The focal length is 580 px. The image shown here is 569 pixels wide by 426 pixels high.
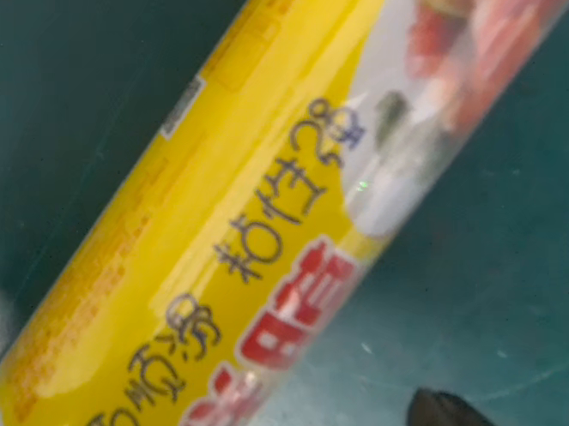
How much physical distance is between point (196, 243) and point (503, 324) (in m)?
0.076

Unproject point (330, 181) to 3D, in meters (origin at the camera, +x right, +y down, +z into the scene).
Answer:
(0.005, -0.004, 0.079)

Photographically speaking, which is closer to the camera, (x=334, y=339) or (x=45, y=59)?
(x=45, y=59)

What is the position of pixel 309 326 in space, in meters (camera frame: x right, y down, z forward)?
(0.002, 0.014, 0.086)

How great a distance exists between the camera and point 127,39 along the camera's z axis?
10.6 centimetres

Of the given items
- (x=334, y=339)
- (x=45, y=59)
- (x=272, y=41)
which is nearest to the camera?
(x=272, y=41)

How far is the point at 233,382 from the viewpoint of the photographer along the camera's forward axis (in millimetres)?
84

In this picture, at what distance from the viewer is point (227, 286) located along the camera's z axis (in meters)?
0.080

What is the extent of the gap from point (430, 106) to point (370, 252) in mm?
20

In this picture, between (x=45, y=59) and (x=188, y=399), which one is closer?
(x=188, y=399)

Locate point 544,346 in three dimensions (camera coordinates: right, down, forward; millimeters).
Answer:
(48, 22, 134)

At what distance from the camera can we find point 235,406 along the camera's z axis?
0.086 metres

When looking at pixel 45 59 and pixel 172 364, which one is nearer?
pixel 172 364

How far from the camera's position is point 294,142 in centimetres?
7.7

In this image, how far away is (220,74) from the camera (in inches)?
3.21

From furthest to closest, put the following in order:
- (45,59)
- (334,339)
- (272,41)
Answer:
1. (334,339)
2. (45,59)
3. (272,41)

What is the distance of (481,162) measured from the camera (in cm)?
12.3

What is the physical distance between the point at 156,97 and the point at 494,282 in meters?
0.074

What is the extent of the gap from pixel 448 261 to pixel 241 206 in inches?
2.41

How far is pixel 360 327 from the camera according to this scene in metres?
0.128

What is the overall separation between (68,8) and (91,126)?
23mm

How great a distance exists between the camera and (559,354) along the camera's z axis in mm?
135

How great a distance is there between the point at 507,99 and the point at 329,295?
5.9 cm
